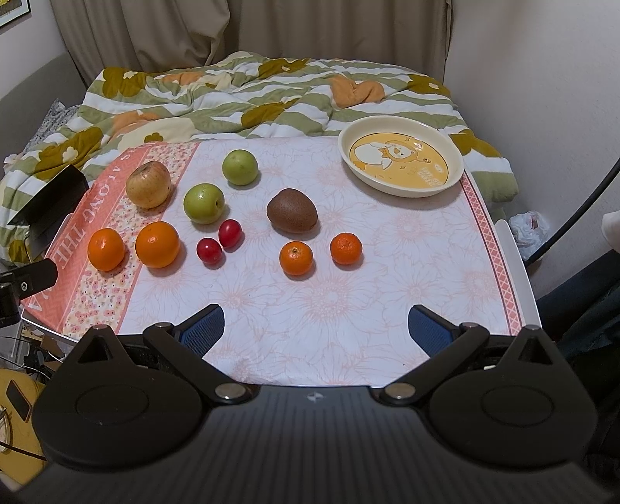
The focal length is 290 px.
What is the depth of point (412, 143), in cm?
46.6
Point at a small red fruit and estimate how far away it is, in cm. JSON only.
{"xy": [209, 252], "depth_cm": 31.5}
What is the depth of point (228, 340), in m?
0.27
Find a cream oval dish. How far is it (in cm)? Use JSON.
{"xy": [401, 156], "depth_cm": 44.3}
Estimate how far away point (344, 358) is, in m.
0.26
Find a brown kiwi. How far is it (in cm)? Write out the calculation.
Position in the image: (291, 212)
Edges: (276, 195), (307, 231)
Size in the image = √((307 - 276)² + (231 - 195)²) = 48 px
Actual size ≈ 5.8 cm
Depth = focal length · actual size / size in the image = 290 · 5.8 / 48 = 35.0 cm
